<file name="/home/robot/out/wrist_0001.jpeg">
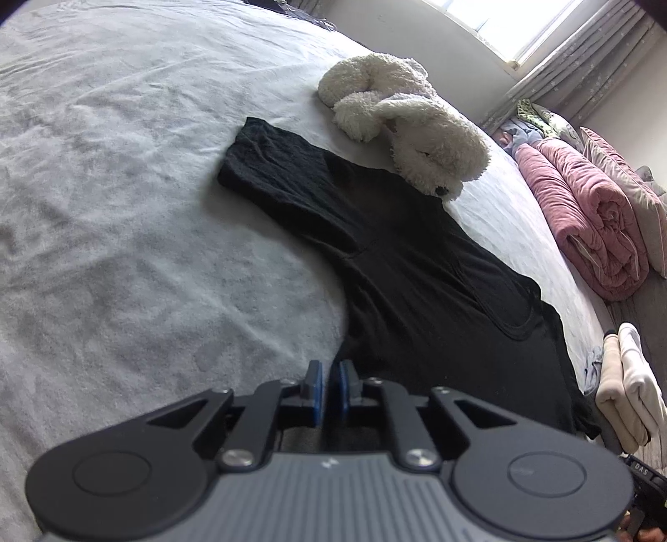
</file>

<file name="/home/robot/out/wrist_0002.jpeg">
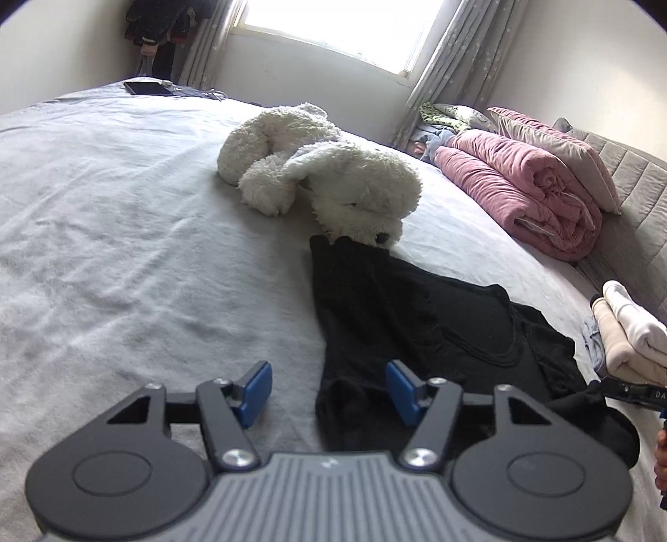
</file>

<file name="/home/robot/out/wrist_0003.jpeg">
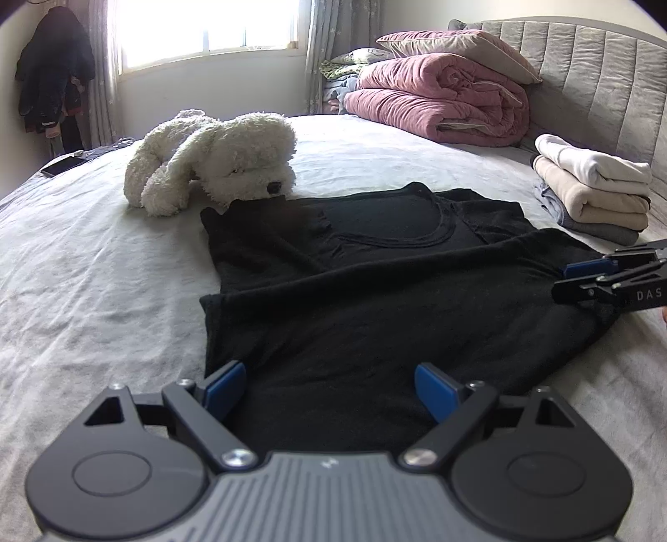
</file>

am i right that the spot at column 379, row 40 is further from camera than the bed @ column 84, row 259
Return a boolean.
True
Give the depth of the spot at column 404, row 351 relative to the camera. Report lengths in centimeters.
17 centimeters.
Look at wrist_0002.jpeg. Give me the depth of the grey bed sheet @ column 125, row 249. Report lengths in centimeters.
20 centimeters.
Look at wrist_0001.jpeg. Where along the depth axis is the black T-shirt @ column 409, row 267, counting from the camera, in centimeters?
25 centimeters.
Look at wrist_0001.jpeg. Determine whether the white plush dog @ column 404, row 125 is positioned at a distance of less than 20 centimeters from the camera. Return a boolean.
False
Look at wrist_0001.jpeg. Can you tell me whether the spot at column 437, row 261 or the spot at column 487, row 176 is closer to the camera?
The spot at column 437, row 261.
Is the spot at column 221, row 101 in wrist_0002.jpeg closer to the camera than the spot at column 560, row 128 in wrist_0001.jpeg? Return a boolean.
True
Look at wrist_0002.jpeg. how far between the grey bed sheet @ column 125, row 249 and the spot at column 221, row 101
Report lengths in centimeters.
109 centimeters.
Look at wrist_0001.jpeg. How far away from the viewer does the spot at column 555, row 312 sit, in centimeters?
38 centimeters.
